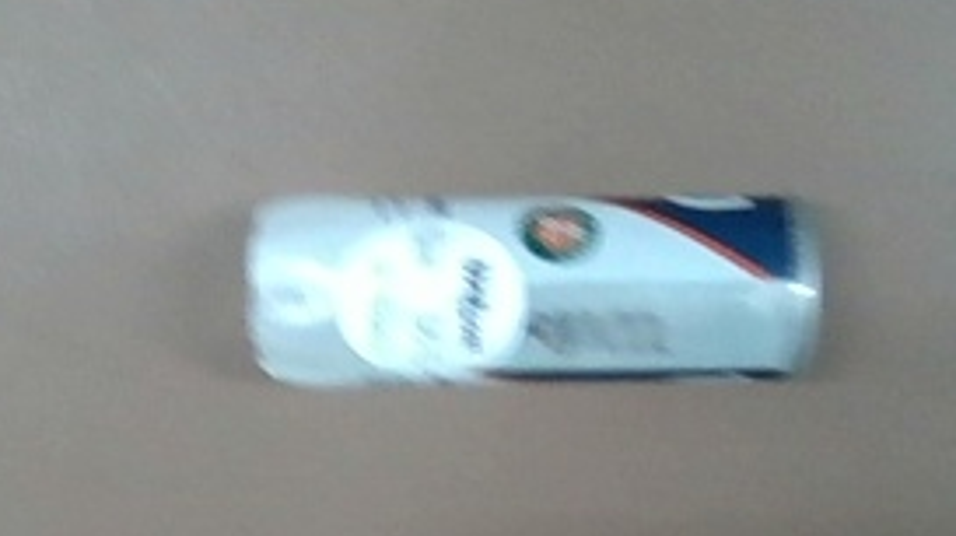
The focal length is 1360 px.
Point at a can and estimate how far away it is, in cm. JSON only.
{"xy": [432, 292], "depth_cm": 51.3}
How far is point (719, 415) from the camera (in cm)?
58.7
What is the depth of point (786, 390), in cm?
58.3
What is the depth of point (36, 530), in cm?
61.5
